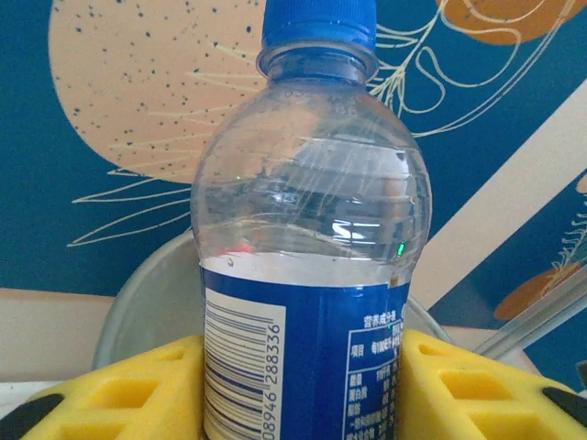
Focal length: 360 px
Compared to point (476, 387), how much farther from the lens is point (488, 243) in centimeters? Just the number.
39.3
